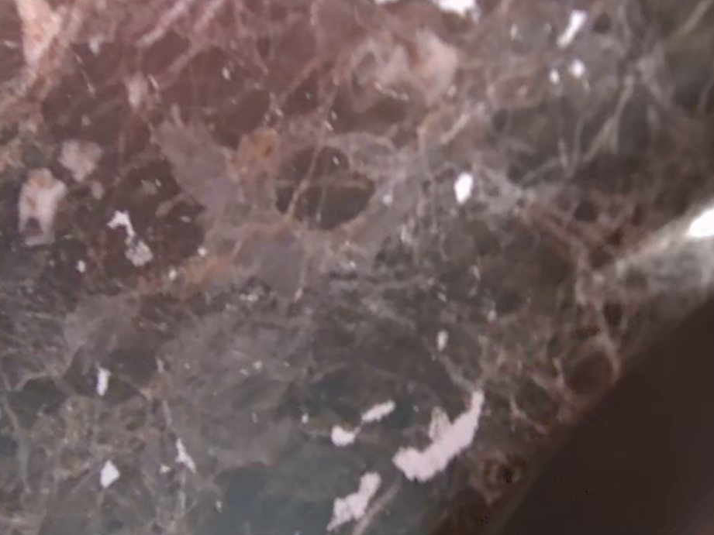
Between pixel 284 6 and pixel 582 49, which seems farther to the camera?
pixel 284 6

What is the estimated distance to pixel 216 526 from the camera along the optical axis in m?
0.115

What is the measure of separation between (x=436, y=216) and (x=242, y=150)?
4.1cm

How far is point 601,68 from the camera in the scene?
0.266ft

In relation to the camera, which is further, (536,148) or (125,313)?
(125,313)

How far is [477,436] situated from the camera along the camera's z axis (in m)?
0.091

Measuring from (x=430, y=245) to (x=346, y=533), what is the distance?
56 mm

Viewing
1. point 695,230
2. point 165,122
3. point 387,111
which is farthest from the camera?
point 165,122

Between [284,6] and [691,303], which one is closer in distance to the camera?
[691,303]

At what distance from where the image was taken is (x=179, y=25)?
11.4 cm

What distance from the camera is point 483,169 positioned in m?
0.089

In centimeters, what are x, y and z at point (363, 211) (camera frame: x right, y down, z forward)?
(0.2, -0.9, 9.9)

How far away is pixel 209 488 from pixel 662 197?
0.103m

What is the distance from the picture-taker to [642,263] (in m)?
0.079

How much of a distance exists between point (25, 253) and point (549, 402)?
120 millimetres

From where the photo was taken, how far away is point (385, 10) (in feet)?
0.315

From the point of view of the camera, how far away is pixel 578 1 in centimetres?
8.2

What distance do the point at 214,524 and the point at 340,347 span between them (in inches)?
1.89

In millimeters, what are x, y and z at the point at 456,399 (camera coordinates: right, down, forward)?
(18, 22, 92)

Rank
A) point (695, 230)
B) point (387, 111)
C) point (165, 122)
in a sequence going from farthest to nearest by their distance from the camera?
point (165, 122) → point (387, 111) → point (695, 230)

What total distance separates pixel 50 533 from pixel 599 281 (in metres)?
0.137

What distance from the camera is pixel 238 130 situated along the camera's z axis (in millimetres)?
109

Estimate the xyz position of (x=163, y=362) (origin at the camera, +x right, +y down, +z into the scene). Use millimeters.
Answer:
(-40, 20, 119)
